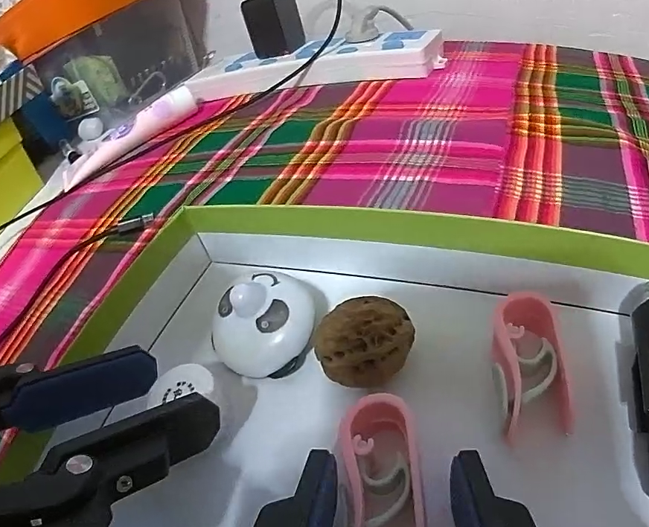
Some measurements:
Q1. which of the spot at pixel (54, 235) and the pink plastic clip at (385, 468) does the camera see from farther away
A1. spot at pixel (54, 235)

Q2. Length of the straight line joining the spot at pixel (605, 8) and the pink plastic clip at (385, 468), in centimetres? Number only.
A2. 49.5

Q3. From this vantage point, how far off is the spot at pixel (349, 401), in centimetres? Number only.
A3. 14.6

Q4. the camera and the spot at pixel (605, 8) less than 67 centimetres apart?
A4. Yes

